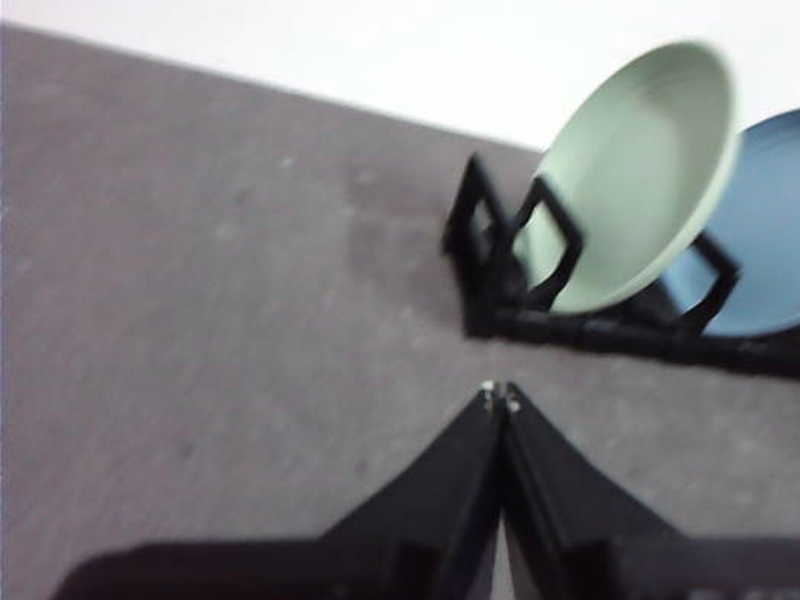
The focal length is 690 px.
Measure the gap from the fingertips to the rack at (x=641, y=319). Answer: Roughly 0.369 m
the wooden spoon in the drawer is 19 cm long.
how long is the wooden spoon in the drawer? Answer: the wooden spoon is 19 cm long.
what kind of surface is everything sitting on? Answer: it's a flat, grayish-brown surface with a slightly speckled look.
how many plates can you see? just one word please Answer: two
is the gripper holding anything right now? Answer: no, the gripper is closed and isn't holding anything.
